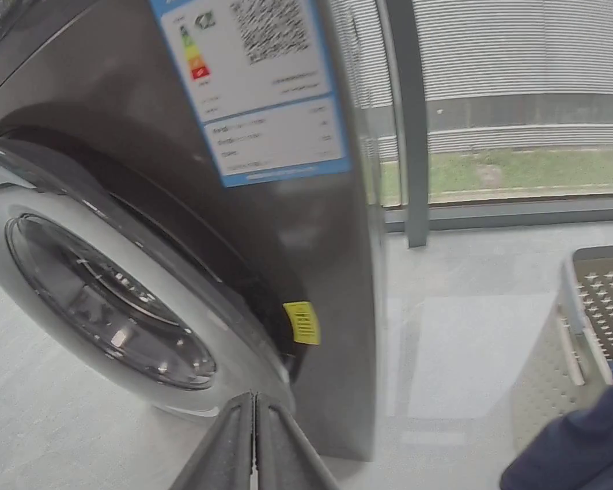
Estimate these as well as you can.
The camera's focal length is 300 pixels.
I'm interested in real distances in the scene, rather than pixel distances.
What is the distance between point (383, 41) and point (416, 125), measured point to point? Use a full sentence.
The actual distance between point (383, 41) and point (416, 125) is close to 22.6 centimetres.

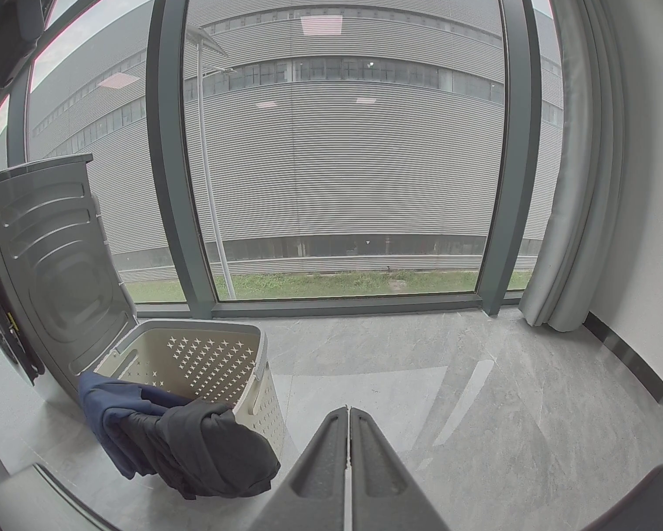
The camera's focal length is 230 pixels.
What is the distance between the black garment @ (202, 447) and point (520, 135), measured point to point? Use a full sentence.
The actual distance between the black garment @ (202, 447) and point (520, 135) is close to 137.6 centimetres.

